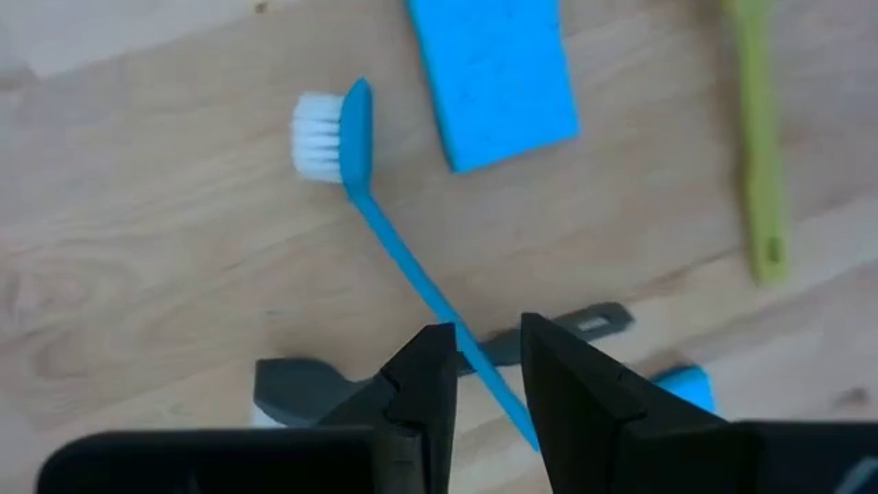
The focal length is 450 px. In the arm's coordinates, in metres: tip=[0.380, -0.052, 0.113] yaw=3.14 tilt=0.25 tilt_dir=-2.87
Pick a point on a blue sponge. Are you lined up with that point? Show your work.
Blue sponge: pixel (491, 52)
Where the gripper would land: (407, 227)
Gap right in the picture ≈ 0.036 m
Gap up in the picture ≈ 0.077 m
Picture right, in the arm's axes = (cos(yaw), sin(yaw)) = (cos(3.14), sin(3.14)) = (-1.000, 0.002)
Picture up, in the arm's axes = (-sin(yaw), cos(yaw)) = (-0.002, -1.000)
Move = gap right · picture right + gap up · picture up = 0.036 · (-1.000, 0.002) + 0.077 · (-0.002, -1.000) = (-0.036, -0.077) m
Goal = tip + move = (0.380, -0.052) + (-0.036, -0.077) = (0.344, -0.129) m
Distance to move = √((-0.036)² + (-0.077)²) = 0.085 m
Lined up (within 0.02 m)? 0.085 ≥ 0.02, so no
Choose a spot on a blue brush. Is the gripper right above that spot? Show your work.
Blue brush: pixel (331, 136)
Where the gripper would land: (407, 227)
Gap right in the picture ≈ -0.033 m
Gap up in the picture ≈ 0.044 m
Picture right, in the arm's axes = (cos(yaw), sin(yaw)) = (cos(3.14), sin(3.14)) = (-1.000, 0.002)
Picture up, in the arm's axes = (-sin(yaw), cos(yaw)) = (-0.002, -1.000)
Move = gap right · picture right + gap up · picture up = -0.033 · (-1.000, 0.002) + 0.044 · (-0.002, -1.000) = (0.033, -0.044) m
Goal = tip + move = (0.380, -0.052) + (0.033, -0.044) = (0.413, -0.096) m
Distance to move = √(0.033² + (-0.044)²) = 0.055 m
Lined up (within 0.02 m)? 0.055 ≥ 0.02, so no
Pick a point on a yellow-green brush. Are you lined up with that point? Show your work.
Yellow-green brush: pixel (763, 177)
Where the gripper would land: (407, 227)
Gap right in the picture ≈ 0.194 m
Gap up in the picture ≈ 0.019 m
Picture right, in the arm's axes = (cos(yaw), sin(yaw)) = (cos(3.14), sin(3.14)) = (-1.000, 0.002)
Picture up, in the arm's axes = (-sin(yaw), cos(yaw)) = (-0.002, -1.000)
Move = gap right · picture right + gap up · picture up = 0.194 · (-1.000, 0.002) + 0.019 · (-0.002, -1.000) = (-0.194, -0.019) m
Goal = tip + move = (0.380, -0.052) + (-0.194, -0.019) = (0.186, -0.071) m
Distance to move = √((-0.194)² + (-0.019)²) = 0.195 m
Lined up (within 0.02 m)? 0.195 ≥ 0.02, so no
